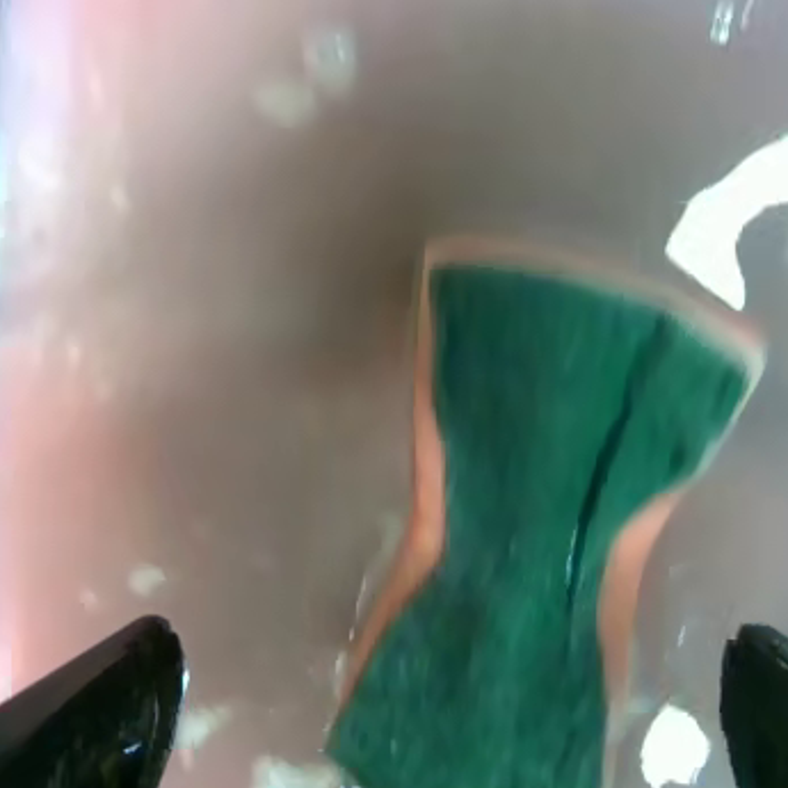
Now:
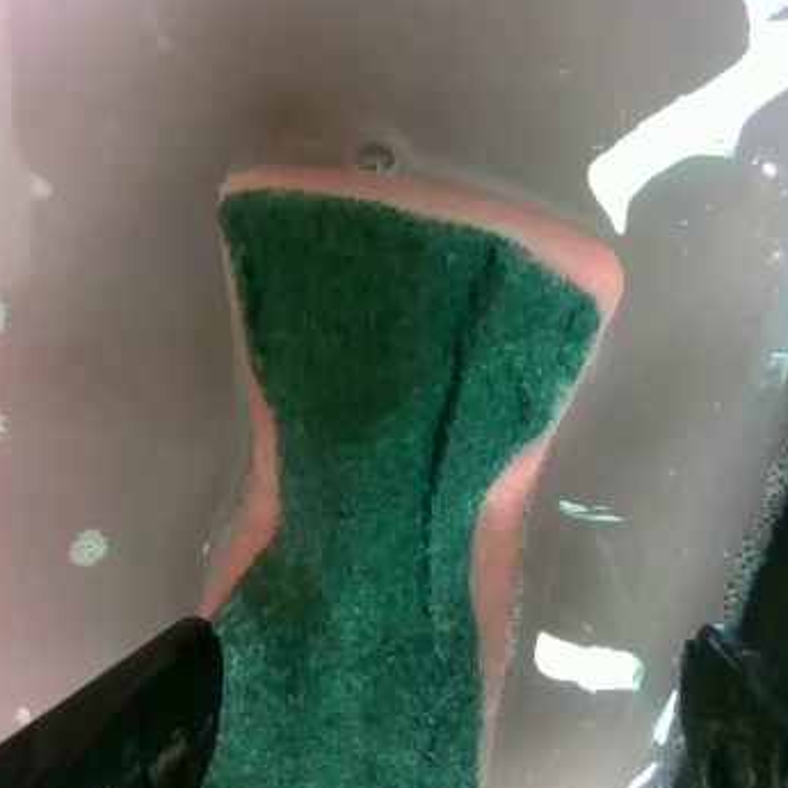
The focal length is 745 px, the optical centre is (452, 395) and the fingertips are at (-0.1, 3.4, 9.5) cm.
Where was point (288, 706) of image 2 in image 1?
[446, 714]
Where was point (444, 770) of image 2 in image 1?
[574, 786]
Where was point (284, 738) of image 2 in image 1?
[440, 745]
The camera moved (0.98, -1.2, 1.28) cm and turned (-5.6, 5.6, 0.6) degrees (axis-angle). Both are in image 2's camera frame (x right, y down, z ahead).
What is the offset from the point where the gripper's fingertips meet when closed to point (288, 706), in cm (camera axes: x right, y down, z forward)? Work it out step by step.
In image 1: (446, 714)
Lens distortion: small
Without the rotation = (446, 714) rotated by (5.6, -5.6, -0.6) degrees = (377, 633)
Shift in x = 377 - 288 = 89 px
Pixels from centre = 377 - 452 = -75 px
Depth = (focal length × move right - pixels from centre × move ahead) / shift = (745 × 0.98 - (-75) × 1.28) / 89 = (730.1 - (-96)) / 89 = 826.1 / 89 = 9.3 cm
Right of the camera = (x - centre x) × depth / focal length = (288 - 452) × 9.3 / 745 = -2.0 cm
Down from the camera = (y - centre y) × depth / focal length = (706 - 395) × 9.3 / 745 = 3.9 cm
Offset = (right, down, depth) - fingertips = (-2.0, 3.9, 9.3) - (-0.1, 3.4, 9.5) = (-1.9, 0.5, -0.2) cm
Would closing now pinch that exact spot? yes
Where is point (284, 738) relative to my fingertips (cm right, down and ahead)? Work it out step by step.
In image 1: (440, 745)
Lens distortion: small
Without the rotation = (440, 745) rotated by (5.6, -5.6, -0.6) degrees = (372, 662)
Shift in x = 372 - 284 = 88 px
Pixels from centre = 372 - 452 = -80 px
Depth = (focal length × move right - pixels from centre × move ahead) / shift = (745 × 0.98 - (-80) × 1.28) / 88 = (730.1 - (-102.4)) / 88 = 832.5 / 88 = 9.5 cm
Right of the camera = (x - centre x) × depth / focal length = (284 - 452) × 9.5 / 745 = -2.1 cm
Down from the camera = (y - centre y) × depth / focal length = (738 - 395) × 9.5 / 745 = 4.4 cm
Offset = (right, down, depth) - fingertips = (-2.1, 4.4, 9.5) - (-0.1, 3.4, 9.5) = (-2.0, 1.0, 0.0) cm
Would closing now pinch that exact spot? maybe
